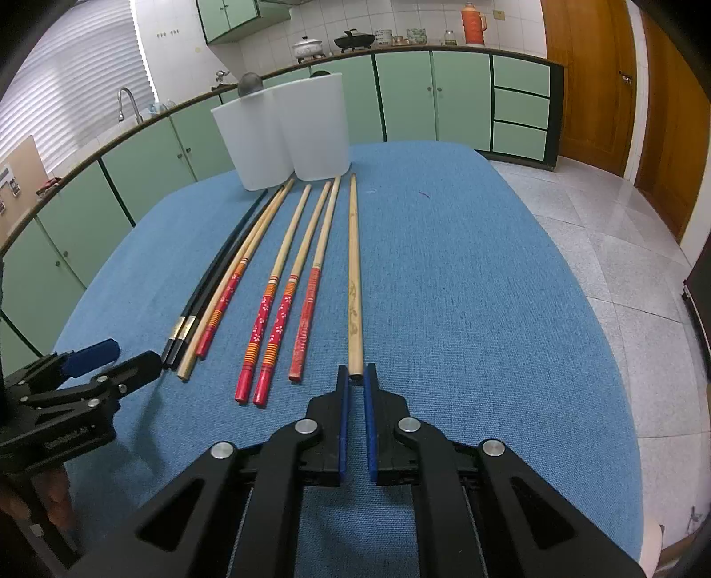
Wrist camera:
Question: Measure the point at (297, 400) to the point at (557, 243), straight line. Give it in inches.
Answer: approx. 46.4 inches

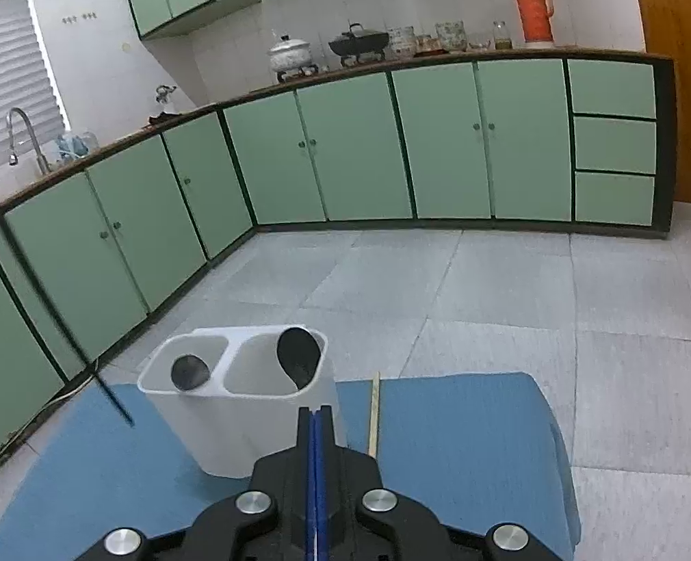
Question: Measure the point at (98, 16) to the point at (464, 183), straight line. Give it in inches.
Answer: approx. 87.1 inches

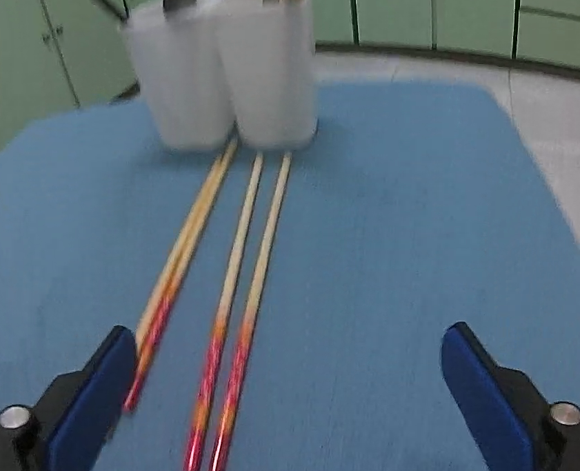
Question: Measure the point at (534, 321) to the point at (415, 23), straight line. Give it in inches.
Answer: approx. 70.6 inches

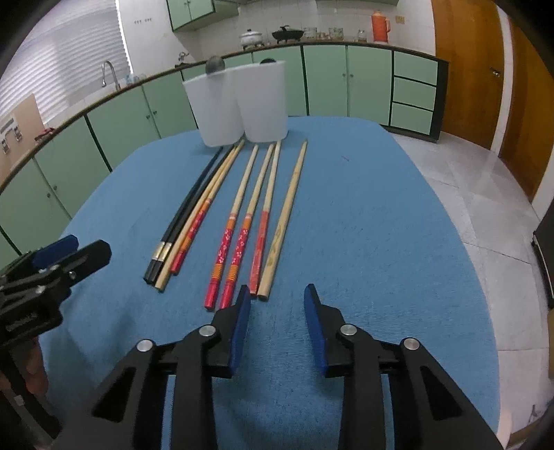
Question: Measure the point at (277, 387) to the point at (306, 58), straight line. Give it in inches.
Answer: approx. 77.0 inches

